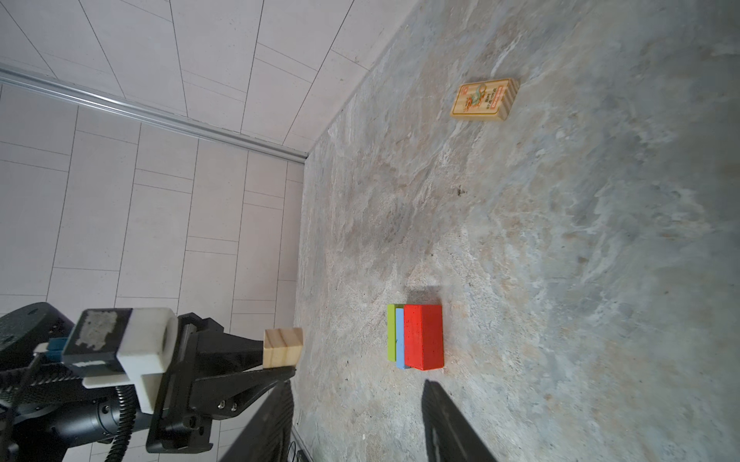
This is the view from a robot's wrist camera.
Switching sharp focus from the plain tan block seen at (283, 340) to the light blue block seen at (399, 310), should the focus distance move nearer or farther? farther
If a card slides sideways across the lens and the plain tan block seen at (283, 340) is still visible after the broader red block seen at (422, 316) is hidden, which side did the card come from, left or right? right
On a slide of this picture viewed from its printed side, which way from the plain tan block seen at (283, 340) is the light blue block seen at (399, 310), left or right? right
